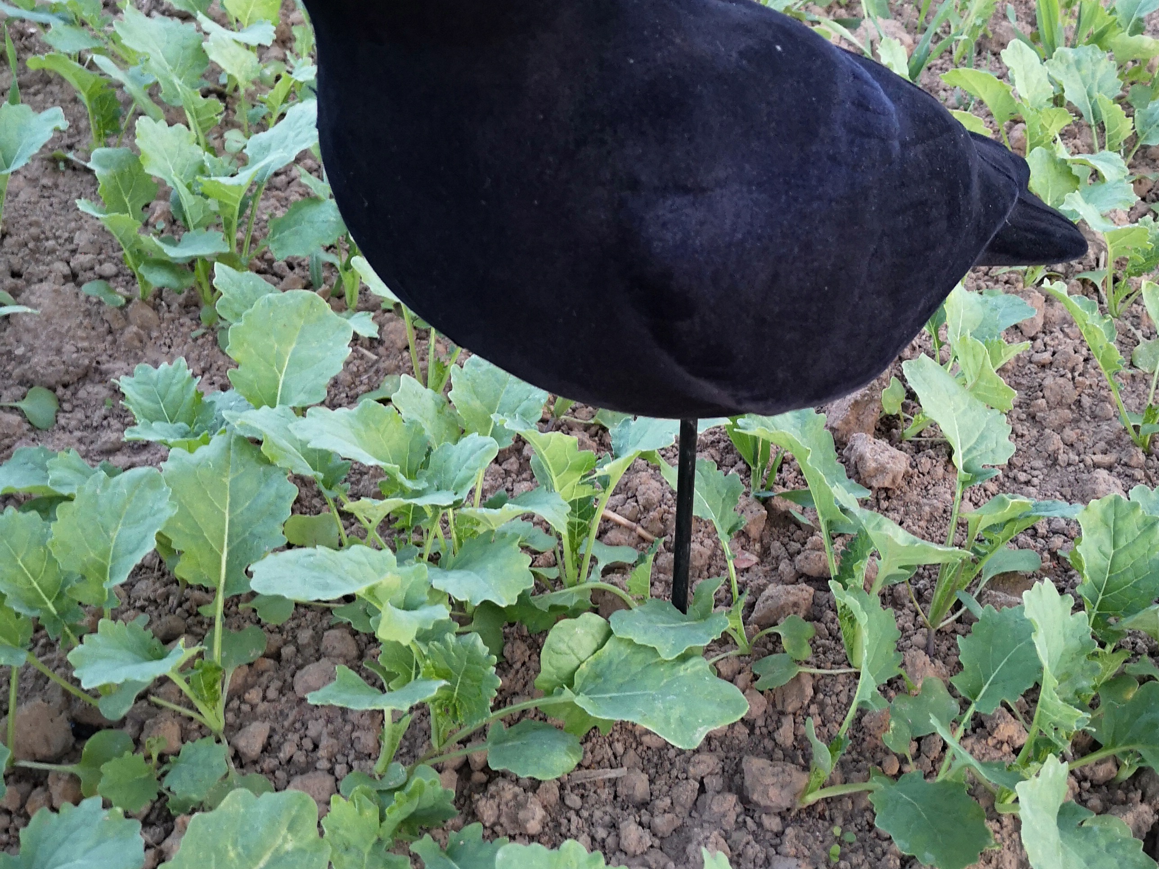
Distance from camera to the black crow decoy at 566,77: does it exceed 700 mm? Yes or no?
no
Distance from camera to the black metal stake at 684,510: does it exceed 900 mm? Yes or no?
no
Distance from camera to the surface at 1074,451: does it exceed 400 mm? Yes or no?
yes
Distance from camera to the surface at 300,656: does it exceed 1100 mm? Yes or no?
no
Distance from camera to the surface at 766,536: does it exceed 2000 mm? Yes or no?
no
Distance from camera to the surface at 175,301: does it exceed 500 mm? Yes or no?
yes
